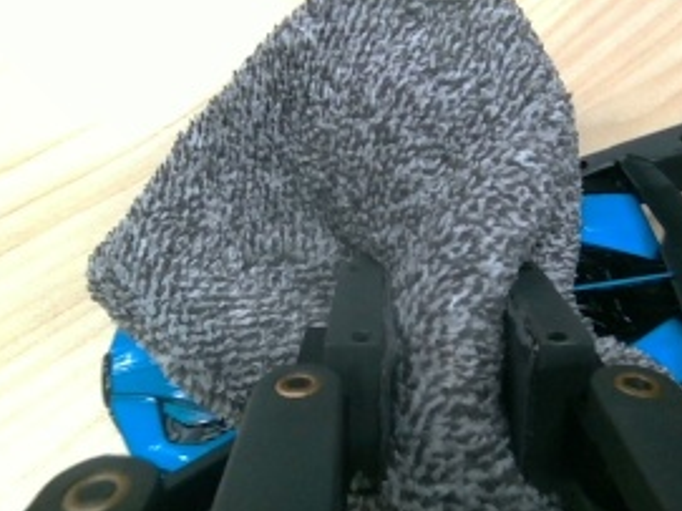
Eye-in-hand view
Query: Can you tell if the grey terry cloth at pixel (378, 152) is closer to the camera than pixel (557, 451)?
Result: No.
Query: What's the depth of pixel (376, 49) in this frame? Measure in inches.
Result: I'd estimate 3.8 inches.
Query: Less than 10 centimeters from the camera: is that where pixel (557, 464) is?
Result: Yes.
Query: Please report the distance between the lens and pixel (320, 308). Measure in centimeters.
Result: 9.7 centimeters from the camera.
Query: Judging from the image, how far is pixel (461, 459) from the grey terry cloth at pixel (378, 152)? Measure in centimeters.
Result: It's about 5.2 centimeters.
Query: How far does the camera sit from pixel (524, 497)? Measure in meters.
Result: It's roughly 0.072 meters from the lens.
